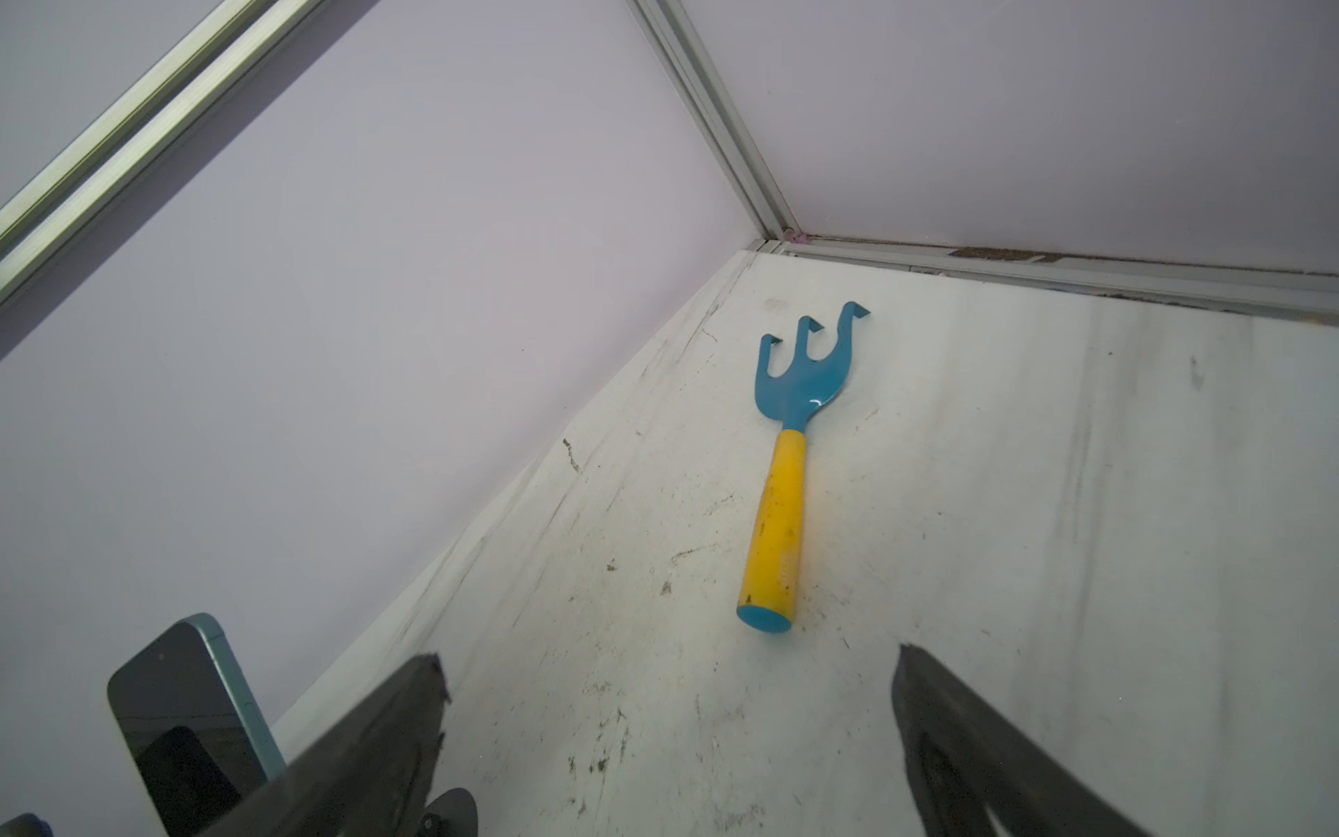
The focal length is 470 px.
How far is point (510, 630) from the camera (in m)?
0.350
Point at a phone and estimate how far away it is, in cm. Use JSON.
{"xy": [178, 695], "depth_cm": 21.1}
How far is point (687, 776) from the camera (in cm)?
20.7
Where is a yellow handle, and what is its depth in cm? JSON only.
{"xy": [769, 591], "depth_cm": 21.2}
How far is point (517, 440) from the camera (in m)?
0.537
